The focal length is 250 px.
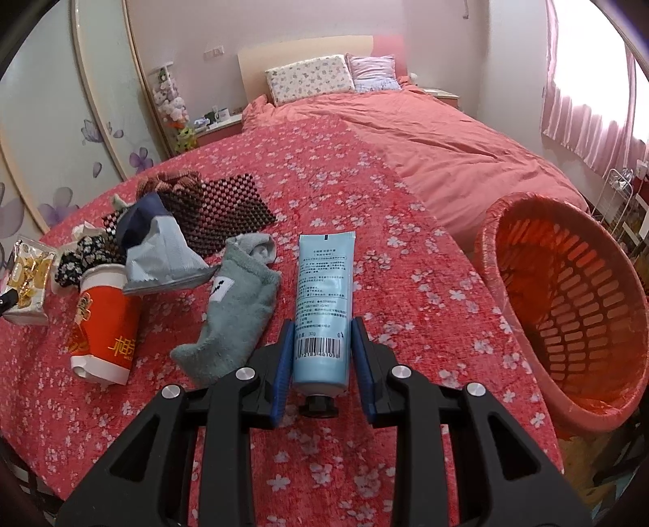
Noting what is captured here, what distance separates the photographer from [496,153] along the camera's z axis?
79.5cm

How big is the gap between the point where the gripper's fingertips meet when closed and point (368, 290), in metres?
0.039

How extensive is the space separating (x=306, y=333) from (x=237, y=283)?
5.2cm

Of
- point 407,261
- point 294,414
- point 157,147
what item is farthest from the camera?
point 157,147

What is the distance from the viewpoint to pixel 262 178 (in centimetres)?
26.2

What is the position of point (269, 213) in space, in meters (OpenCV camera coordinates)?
(-0.048, -0.045, 0.213)

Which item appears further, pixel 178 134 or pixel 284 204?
pixel 178 134

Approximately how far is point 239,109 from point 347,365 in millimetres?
2303

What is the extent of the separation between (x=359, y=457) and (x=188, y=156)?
492mm

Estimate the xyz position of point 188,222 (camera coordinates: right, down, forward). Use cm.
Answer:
(-12.3, -3.8, 20.0)

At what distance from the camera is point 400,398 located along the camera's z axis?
0.222 ft

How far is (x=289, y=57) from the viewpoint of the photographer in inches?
58.54

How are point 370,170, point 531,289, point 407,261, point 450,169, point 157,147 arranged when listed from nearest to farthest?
point 407,261 → point 370,170 → point 531,289 → point 450,169 → point 157,147

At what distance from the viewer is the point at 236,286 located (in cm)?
12.8

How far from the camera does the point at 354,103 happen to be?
139.1 cm

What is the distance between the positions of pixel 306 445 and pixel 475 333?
107mm

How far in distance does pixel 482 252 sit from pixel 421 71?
2.640 meters

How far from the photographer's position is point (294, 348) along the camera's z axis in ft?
0.336

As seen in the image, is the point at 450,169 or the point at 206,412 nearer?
the point at 206,412

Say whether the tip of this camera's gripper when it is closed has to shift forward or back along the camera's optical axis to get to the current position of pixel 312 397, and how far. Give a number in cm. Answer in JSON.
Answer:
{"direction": "back", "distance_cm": 3.8}

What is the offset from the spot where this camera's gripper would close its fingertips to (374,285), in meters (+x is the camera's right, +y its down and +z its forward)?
(0.029, -0.024, 0.022)

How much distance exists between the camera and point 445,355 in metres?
0.115

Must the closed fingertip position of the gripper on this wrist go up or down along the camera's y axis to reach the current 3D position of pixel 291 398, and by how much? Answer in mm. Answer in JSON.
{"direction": "down", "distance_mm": 30}

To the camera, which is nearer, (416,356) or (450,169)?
(416,356)

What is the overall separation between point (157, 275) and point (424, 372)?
148mm

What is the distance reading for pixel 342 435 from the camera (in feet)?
0.315

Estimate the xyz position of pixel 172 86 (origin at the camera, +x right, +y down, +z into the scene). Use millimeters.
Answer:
(-1222, -1426, 1336)
